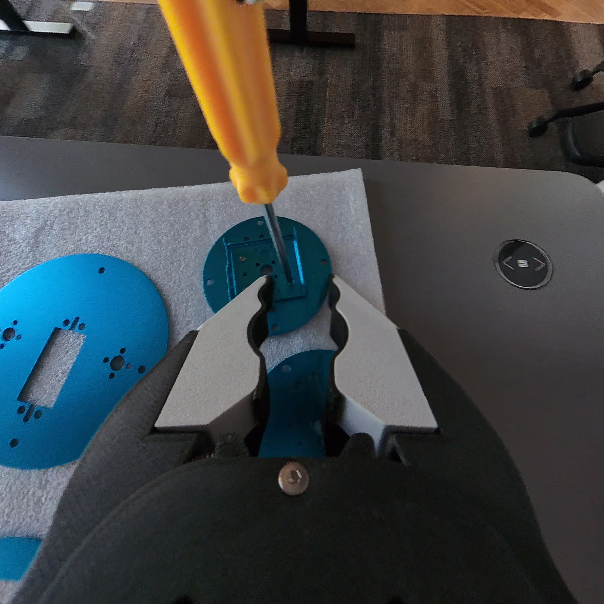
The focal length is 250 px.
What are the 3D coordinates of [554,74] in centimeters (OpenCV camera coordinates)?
(118.9, -107.4, 119.5)

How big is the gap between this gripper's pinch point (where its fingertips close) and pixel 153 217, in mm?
111

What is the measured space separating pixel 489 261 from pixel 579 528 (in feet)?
0.467

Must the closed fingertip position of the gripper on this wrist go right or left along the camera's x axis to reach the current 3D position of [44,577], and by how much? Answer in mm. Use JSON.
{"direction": "left", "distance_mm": 42}

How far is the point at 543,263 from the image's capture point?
6.38 inches

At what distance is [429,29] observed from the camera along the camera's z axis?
128.6cm

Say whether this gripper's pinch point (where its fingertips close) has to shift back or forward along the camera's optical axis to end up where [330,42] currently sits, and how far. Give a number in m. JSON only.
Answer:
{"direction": "forward", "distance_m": 1.078}

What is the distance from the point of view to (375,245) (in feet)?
0.550

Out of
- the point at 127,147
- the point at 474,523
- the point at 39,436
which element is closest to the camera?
the point at 474,523

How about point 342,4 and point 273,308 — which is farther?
point 342,4

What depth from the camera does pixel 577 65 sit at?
1208 millimetres

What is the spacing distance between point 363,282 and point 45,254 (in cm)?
20.7

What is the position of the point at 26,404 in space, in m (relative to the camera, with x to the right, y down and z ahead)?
(-0.150, 0.056, 0.137)

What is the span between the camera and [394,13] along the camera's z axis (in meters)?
1.323

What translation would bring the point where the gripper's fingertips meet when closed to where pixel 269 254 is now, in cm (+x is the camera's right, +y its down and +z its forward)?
(-2.0, -1.6, 0.8)

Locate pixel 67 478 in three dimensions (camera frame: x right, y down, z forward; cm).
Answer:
(-11.9, 9.0, 12.9)

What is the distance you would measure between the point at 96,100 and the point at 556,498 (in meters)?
1.814

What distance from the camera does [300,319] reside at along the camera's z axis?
149 mm

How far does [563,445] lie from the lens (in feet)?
0.437

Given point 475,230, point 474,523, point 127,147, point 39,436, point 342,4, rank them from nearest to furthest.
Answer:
point 474,523
point 39,436
point 475,230
point 127,147
point 342,4

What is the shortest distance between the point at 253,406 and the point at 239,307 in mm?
47

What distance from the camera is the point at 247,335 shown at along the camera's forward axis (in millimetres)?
92

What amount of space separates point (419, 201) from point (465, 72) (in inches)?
63.11

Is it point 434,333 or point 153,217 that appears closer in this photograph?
point 434,333

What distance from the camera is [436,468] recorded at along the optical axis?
0.055 metres

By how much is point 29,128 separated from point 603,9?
288.4cm

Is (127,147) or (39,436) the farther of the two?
(127,147)
